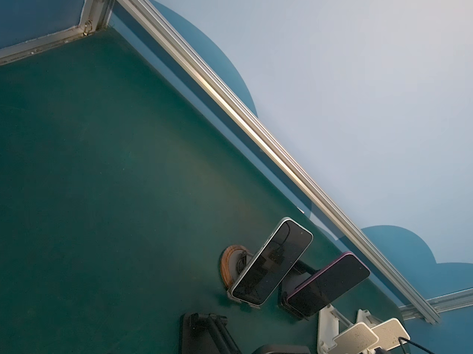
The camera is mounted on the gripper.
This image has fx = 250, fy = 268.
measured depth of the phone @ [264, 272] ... 38 centimeters
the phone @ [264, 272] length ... 14 centimeters
